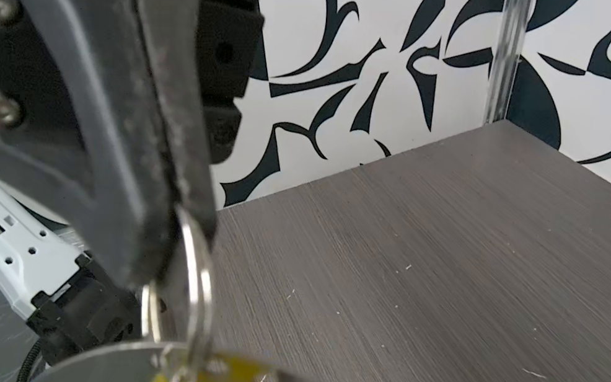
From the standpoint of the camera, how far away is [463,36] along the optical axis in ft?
2.62

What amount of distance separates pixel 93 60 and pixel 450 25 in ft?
2.67

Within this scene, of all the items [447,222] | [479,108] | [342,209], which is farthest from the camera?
[479,108]

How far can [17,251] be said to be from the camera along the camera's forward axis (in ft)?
1.17

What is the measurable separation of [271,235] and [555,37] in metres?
0.59

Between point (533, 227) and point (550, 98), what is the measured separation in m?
0.30

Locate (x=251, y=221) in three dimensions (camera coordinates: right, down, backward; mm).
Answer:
(-88, 49, -662)

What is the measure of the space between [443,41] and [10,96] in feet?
2.62

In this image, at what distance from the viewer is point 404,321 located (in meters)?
0.49

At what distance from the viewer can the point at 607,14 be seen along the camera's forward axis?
25.80 inches

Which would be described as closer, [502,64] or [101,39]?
[101,39]

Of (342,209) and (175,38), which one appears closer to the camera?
(175,38)

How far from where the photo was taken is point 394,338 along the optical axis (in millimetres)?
472

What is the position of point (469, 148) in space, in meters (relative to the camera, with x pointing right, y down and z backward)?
(0.303, -0.070, -0.779)

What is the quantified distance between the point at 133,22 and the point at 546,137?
88.3 cm

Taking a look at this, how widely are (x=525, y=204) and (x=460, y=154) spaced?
16.0 cm

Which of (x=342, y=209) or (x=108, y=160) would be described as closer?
(x=108, y=160)

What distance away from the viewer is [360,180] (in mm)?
727

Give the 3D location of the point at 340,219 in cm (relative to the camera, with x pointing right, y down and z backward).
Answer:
(5.3, 4.4, -64.8)

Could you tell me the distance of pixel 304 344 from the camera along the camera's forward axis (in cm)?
47.6

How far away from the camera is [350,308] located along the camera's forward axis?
0.51m

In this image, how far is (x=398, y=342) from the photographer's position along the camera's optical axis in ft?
1.53

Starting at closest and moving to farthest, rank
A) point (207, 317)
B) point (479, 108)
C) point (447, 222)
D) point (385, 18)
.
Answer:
point (207, 317), point (447, 222), point (385, 18), point (479, 108)
